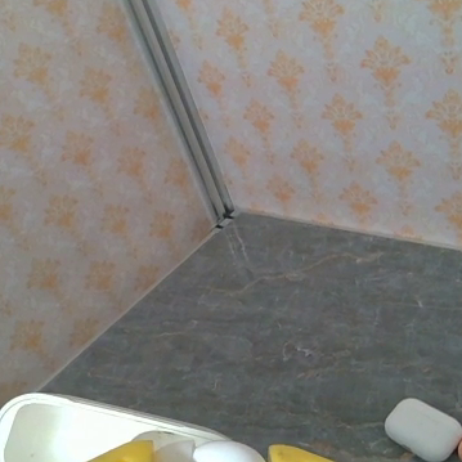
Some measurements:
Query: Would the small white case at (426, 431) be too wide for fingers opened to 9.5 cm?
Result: no
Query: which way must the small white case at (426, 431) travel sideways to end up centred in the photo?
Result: left
